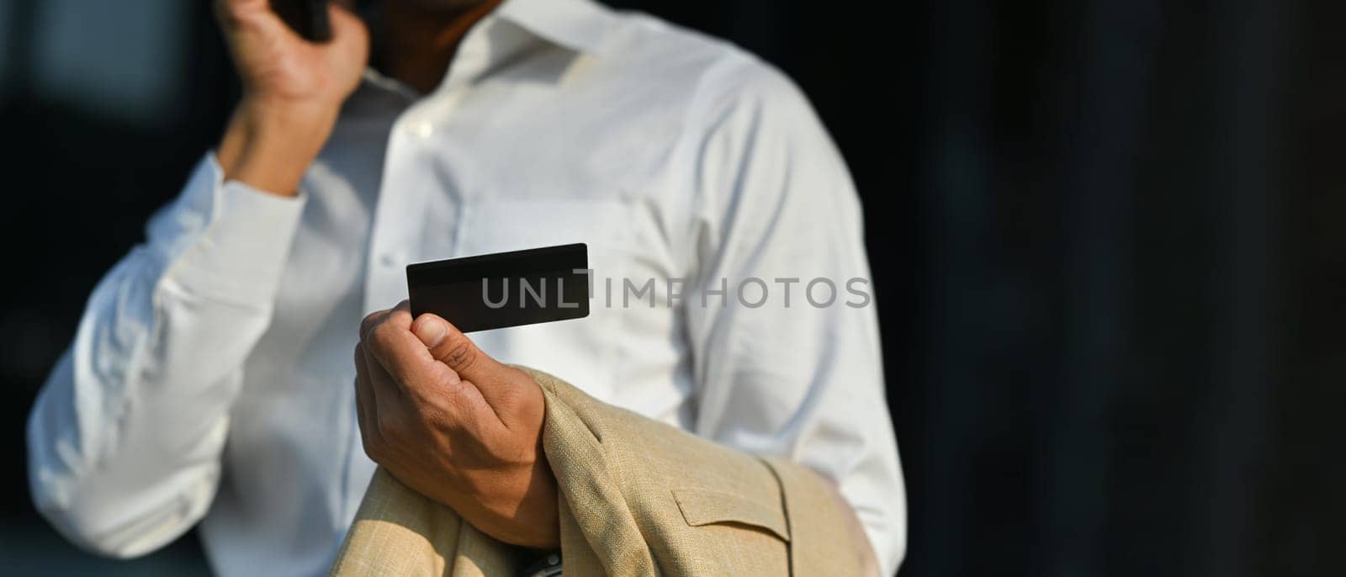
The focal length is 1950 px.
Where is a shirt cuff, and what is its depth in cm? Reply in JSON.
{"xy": [240, 241], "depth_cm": 113.8}
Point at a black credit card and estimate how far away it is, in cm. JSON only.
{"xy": [504, 288], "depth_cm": 88.8}
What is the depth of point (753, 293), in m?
1.13
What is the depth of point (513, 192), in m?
1.17
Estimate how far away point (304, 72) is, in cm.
119.5
